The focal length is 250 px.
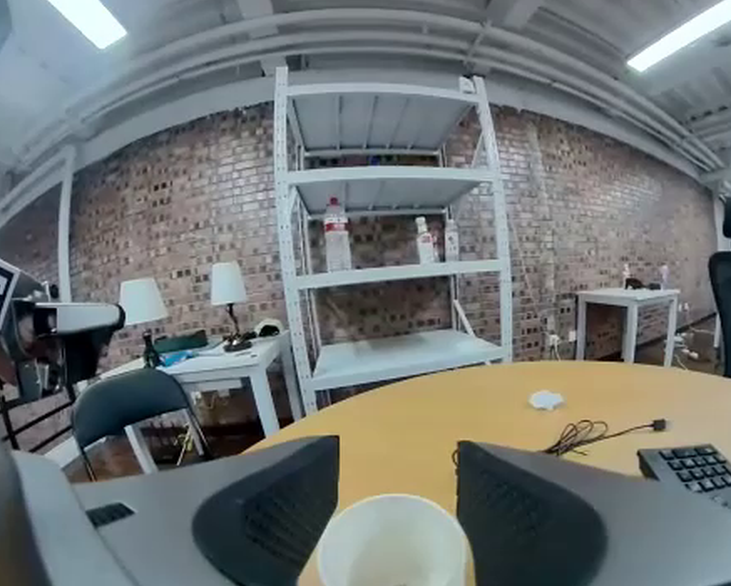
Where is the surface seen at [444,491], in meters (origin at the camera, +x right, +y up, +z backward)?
(0.080, -0.216, -0.217)

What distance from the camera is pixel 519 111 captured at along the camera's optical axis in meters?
1.556

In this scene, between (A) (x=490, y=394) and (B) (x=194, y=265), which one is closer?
(A) (x=490, y=394)

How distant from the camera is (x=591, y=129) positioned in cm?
155.8

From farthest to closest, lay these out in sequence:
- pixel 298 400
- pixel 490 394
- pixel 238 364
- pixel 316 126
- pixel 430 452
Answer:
pixel 298 400
pixel 316 126
pixel 238 364
pixel 490 394
pixel 430 452

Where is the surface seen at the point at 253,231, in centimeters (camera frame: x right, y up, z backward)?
(-71.5, 39.3, -157.5)

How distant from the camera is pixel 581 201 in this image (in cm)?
159.8

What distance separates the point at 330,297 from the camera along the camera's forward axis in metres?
1.601

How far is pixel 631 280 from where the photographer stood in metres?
1.431

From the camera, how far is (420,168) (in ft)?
3.196

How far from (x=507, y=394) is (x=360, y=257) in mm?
1301

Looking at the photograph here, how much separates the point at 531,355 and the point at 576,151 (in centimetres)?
179.2

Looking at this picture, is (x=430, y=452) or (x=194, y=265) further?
(x=194, y=265)

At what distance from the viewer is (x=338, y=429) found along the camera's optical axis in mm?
388

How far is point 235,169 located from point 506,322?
6.069 feet

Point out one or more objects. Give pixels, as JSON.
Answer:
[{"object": "white cup", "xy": [392, 573]}]

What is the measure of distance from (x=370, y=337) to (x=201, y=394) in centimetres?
121.6

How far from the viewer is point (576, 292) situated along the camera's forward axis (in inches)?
64.38
